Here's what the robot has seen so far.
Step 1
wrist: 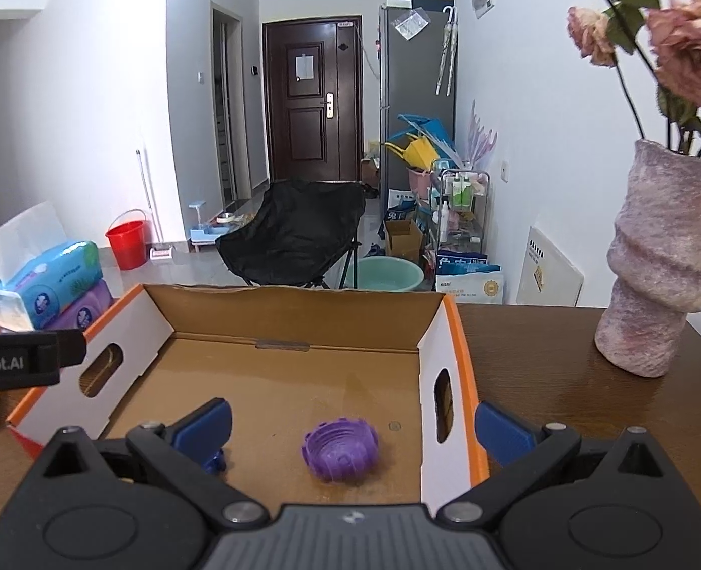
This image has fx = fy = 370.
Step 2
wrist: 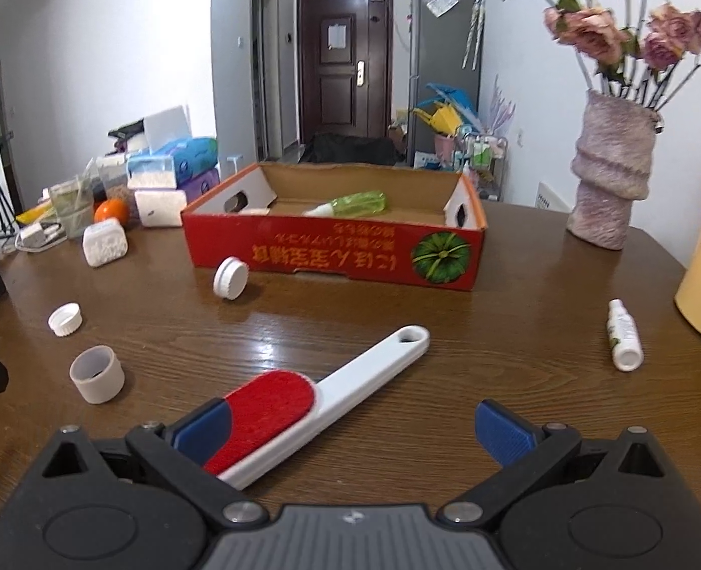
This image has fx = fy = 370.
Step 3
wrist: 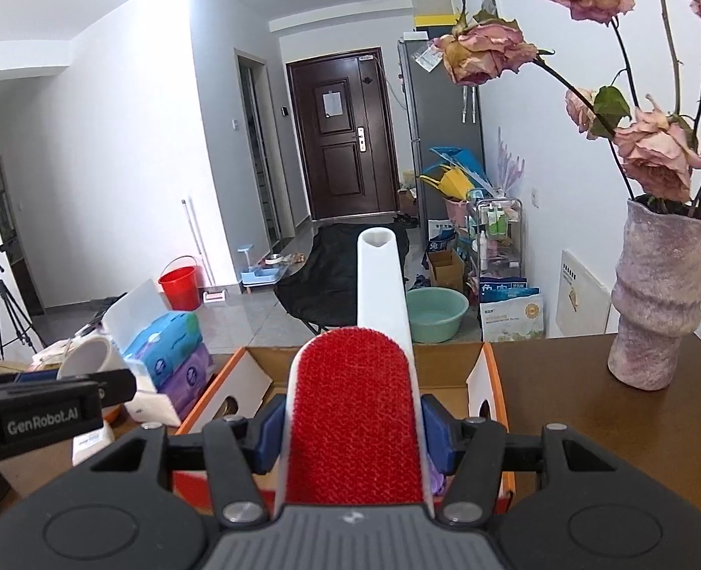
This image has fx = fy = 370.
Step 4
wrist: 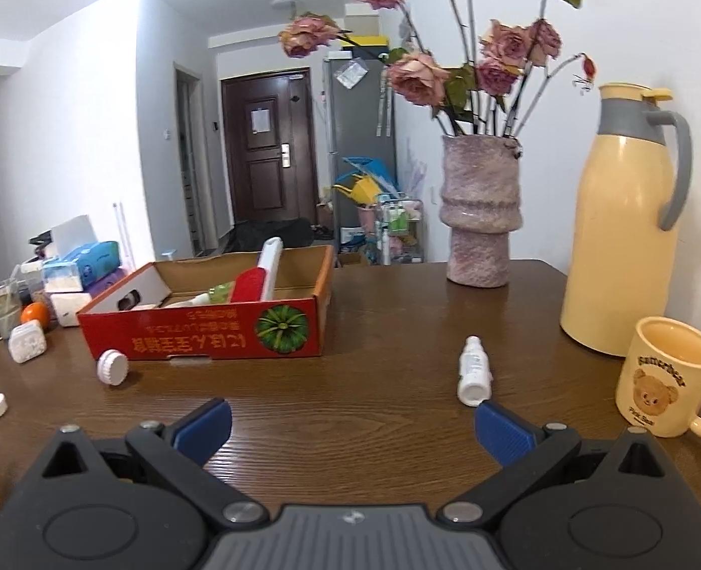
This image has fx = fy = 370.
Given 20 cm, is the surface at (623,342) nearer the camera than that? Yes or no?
No
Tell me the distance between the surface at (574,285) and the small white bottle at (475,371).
19.4 cm
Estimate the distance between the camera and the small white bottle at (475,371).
31.5 cm
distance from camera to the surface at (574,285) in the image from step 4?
39.5 cm
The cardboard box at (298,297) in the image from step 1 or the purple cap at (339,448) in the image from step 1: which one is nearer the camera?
The purple cap
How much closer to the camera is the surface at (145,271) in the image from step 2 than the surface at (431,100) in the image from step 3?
213.7 cm
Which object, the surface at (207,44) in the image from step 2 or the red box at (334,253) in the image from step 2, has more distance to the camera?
The surface at (207,44) in the image from step 2
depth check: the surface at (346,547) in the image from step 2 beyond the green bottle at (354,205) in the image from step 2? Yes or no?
No
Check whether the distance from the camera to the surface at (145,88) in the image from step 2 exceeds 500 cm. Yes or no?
No
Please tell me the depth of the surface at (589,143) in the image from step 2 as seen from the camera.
44.9 cm
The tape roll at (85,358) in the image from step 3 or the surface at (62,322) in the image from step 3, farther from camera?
The surface at (62,322) in the image from step 3
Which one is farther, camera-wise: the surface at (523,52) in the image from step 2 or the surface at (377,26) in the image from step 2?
The surface at (377,26) in the image from step 2
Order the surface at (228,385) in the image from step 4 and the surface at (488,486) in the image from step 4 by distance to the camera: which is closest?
The surface at (488,486) in the image from step 4
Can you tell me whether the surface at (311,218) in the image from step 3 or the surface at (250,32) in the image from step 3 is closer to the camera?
The surface at (250,32) in the image from step 3
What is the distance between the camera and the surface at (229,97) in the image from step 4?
423.7 cm
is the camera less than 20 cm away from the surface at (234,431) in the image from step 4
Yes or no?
No
